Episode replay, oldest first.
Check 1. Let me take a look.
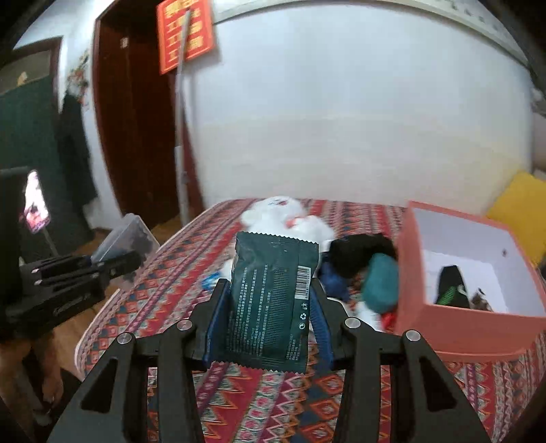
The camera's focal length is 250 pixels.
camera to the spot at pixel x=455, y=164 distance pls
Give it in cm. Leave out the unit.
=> 69.5
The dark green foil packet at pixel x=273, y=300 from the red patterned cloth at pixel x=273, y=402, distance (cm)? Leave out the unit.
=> 21.9
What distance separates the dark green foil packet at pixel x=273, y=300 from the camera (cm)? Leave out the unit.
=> 9.6
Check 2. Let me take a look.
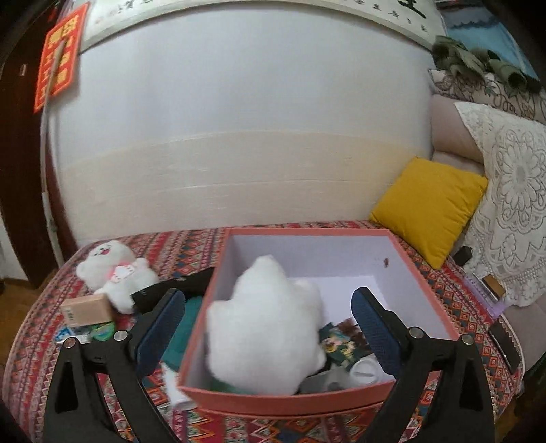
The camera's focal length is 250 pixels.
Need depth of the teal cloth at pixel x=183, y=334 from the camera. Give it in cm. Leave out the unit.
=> 34.7
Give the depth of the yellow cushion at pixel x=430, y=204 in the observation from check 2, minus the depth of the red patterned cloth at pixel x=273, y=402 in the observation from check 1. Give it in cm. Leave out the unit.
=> 42.8
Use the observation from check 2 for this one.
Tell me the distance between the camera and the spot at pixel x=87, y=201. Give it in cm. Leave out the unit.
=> 68.1
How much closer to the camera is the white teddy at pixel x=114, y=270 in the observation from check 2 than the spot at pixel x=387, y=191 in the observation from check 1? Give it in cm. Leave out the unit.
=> 39.6
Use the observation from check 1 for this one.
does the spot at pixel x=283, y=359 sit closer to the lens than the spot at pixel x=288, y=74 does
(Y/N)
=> Y
